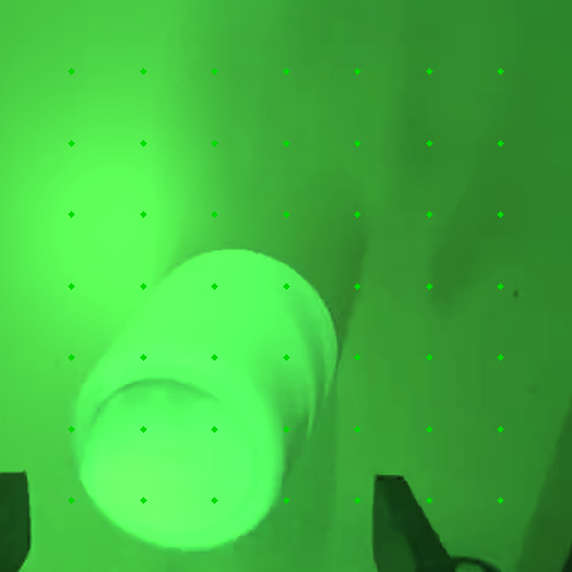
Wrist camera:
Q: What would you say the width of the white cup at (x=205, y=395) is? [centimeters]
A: 5.3 centimetres
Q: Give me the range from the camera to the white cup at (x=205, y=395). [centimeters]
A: 13.5 centimetres
